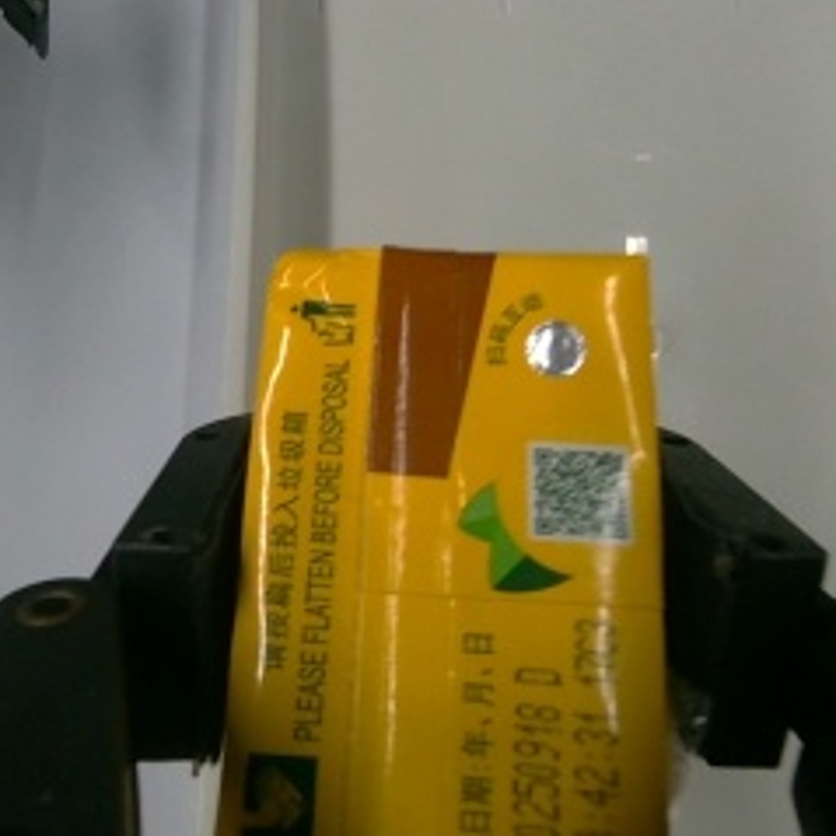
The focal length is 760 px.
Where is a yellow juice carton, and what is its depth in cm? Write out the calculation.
Pixel: (445, 687)
Edges: (246, 542), (659, 542)
Size in the image = 659 - 246 = 413 px
True size ~ 3.4 cm
Distance = focal length * true size / size in the image = 760 * 3.4 / 413 = 6.3 cm
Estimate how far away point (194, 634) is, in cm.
6.9
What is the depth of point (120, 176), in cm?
21.2
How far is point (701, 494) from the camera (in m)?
0.078
